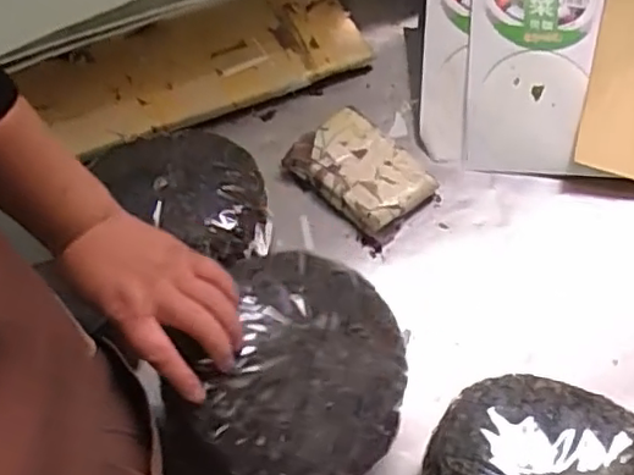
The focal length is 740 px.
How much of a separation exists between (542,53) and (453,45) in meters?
0.10

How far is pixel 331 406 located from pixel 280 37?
517mm

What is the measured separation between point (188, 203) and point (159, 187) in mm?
32

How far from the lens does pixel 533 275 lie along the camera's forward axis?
0.77 metres

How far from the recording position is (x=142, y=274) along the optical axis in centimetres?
51.4

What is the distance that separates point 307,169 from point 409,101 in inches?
6.80

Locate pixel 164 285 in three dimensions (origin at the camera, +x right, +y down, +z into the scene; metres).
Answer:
(-0.103, 0.033, 0.512)

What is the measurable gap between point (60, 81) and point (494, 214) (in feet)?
1.69

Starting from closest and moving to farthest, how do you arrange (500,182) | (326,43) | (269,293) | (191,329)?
(191,329) < (269,293) < (500,182) < (326,43)

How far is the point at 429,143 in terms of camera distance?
85.8cm

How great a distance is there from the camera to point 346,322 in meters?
0.59

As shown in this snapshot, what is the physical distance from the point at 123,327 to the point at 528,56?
55.1cm

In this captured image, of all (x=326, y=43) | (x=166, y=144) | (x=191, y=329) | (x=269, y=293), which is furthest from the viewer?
(x=326, y=43)

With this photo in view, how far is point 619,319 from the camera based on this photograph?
72.8cm

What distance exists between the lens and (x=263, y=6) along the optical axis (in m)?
0.92

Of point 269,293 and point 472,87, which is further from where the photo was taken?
point 472,87

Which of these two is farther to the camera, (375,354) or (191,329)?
(375,354)

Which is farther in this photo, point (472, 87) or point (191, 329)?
point (472, 87)

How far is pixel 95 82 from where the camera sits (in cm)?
86.2

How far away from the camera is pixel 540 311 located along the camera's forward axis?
74.6 cm

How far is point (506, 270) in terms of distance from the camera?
0.77 meters

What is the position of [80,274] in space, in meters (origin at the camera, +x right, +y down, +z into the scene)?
(-0.160, 0.025, 0.515)

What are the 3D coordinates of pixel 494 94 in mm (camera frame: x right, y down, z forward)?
(203, -164, 832)
